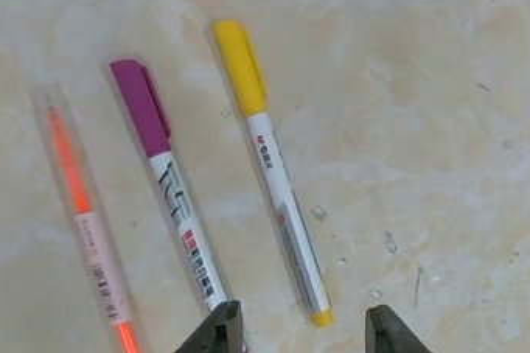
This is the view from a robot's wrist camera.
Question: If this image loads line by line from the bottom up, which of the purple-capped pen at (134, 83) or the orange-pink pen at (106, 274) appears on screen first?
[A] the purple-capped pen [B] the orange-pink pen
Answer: [B]

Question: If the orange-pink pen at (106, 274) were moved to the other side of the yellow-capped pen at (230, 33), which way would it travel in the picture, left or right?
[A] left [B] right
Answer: [B]

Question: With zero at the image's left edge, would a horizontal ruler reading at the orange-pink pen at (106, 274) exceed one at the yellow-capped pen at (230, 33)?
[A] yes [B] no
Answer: [B]

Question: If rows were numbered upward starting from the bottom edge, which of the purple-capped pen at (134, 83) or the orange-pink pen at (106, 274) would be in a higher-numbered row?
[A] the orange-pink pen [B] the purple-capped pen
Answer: [B]

